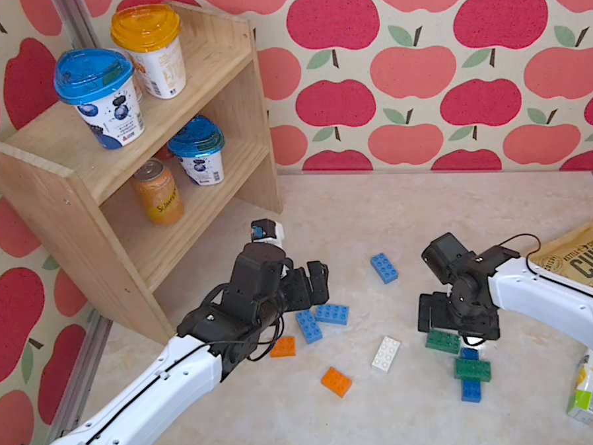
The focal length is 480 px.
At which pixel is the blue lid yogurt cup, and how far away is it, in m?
(102, 82), 0.597 m
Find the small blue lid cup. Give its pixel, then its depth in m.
(198, 144), 0.851 m
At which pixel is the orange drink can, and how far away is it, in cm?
(159, 194), 79.9 cm
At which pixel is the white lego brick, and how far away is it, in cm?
(384, 359), 90.4 cm
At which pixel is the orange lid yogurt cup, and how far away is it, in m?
(149, 30), 0.663 m
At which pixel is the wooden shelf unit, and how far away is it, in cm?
(137, 224), 85.8 cm
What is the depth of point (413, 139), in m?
1.195
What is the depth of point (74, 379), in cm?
95.9
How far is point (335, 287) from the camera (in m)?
1.027
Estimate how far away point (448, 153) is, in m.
1.240
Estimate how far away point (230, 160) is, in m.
0.967
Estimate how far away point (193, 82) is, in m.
0.766
